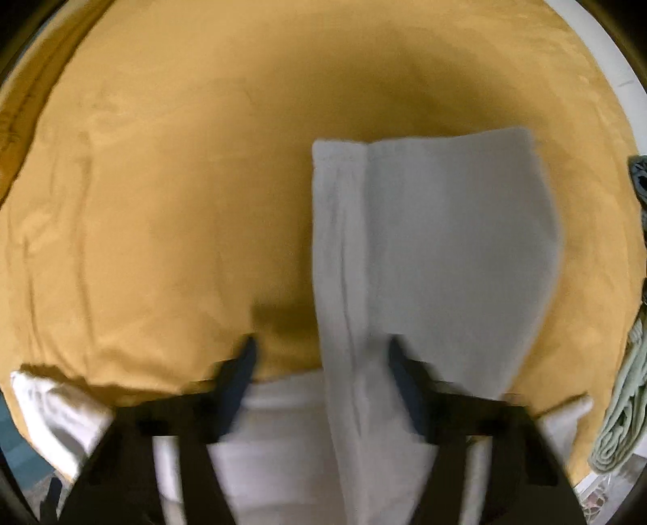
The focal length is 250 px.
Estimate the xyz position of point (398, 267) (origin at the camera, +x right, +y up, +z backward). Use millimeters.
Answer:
(39, 5, -130)

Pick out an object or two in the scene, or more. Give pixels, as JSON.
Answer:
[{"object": "white cloth", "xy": [53, 408]}, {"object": "pale green cloth", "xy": [623, 408]}]

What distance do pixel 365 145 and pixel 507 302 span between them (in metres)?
0.13

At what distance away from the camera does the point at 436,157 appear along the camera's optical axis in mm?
129

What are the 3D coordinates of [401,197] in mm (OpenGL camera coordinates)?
(43, 44, -130)

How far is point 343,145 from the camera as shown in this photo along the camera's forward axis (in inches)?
5.21

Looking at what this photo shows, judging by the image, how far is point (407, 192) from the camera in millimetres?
130

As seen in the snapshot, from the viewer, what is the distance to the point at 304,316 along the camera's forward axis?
0.450ft

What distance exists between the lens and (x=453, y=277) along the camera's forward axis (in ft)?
0.42

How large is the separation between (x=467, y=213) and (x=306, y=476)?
0.21 metres

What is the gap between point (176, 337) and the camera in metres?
0.14

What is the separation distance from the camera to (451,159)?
12.8 cm

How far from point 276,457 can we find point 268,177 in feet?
0.60

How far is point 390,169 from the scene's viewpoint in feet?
0.43

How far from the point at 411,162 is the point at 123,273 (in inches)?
7.81
